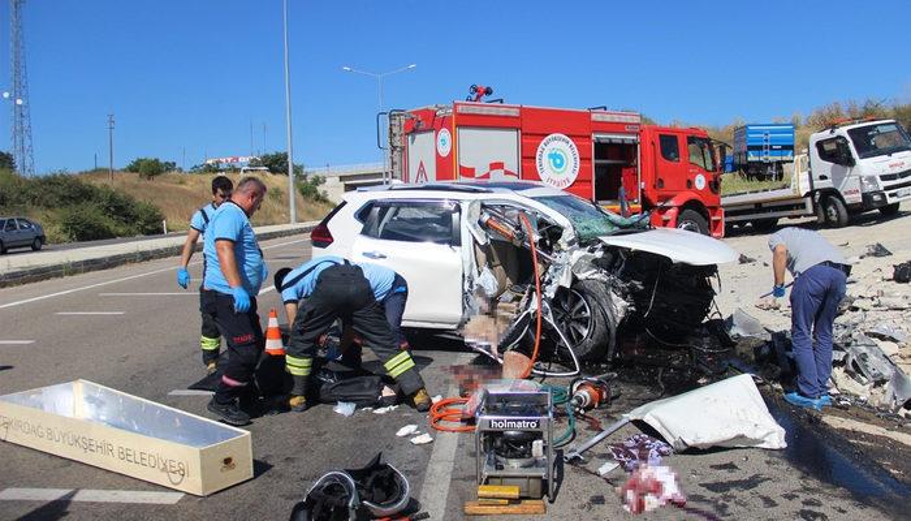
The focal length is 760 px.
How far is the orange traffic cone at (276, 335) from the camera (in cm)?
609.4
